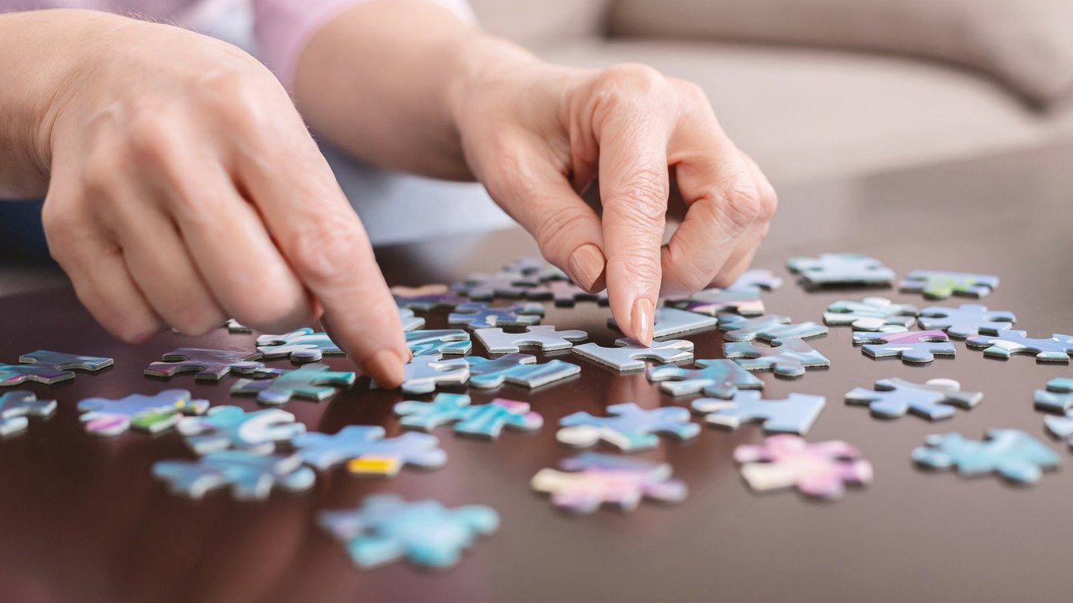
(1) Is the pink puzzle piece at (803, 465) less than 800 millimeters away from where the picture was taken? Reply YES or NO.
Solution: YES.
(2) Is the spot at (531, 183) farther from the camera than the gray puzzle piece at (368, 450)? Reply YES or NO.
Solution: YES.
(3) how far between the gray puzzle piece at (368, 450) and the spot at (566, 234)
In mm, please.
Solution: 117 millimeters.
